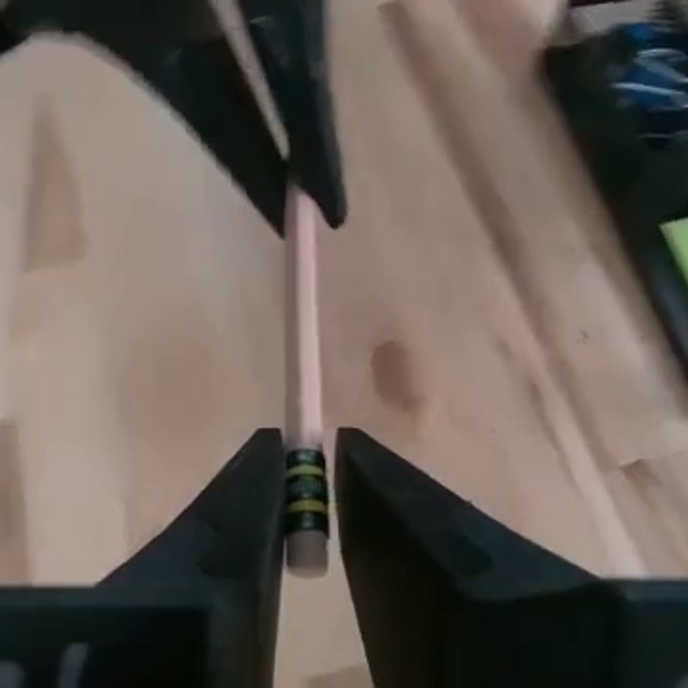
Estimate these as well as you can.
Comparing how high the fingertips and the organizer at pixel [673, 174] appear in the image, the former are lower.
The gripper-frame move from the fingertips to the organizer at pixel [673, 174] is 0.174 meters to the right, 0.031 meters up and 0.188 meters forward.
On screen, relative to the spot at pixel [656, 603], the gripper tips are higher.
